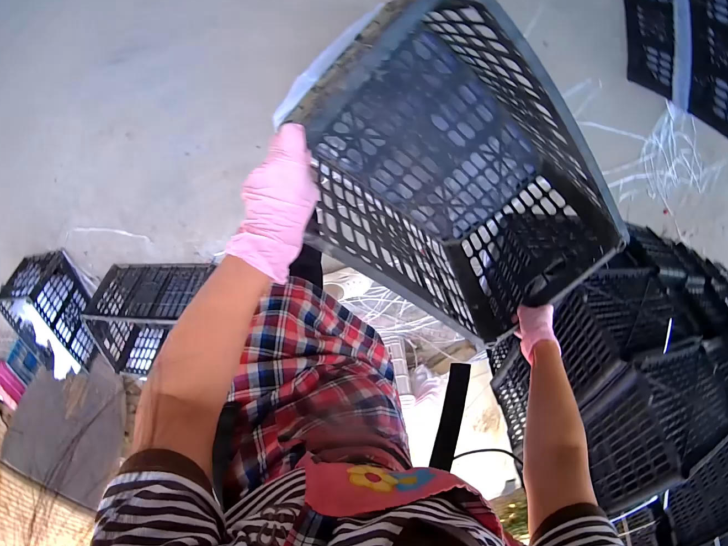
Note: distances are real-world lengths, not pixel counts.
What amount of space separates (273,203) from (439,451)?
1.204 feet

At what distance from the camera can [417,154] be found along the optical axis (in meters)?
0.62

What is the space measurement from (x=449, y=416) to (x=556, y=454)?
0.17 meters

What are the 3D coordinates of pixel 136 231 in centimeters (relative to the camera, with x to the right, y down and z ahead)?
(-80.6, -15.4, 100.1)

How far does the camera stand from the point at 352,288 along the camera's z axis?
3.882 ft

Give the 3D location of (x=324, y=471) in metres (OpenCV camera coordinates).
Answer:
(-0.030, 0.155, 0.231)

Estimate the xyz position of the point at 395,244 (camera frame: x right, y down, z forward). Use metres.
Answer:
(0.052, -0.048, 0.563)

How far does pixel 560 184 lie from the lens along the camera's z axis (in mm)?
580

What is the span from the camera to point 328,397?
0.42 metres

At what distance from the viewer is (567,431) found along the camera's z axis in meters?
0.30

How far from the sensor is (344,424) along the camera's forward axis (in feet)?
1.26

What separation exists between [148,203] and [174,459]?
1.02m

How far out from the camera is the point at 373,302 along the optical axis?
1.31m

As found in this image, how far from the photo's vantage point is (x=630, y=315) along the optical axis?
28.42 inches

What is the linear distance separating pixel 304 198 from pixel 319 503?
261 mm

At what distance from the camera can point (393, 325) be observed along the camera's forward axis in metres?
1.43

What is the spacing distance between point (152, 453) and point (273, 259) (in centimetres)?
19.9
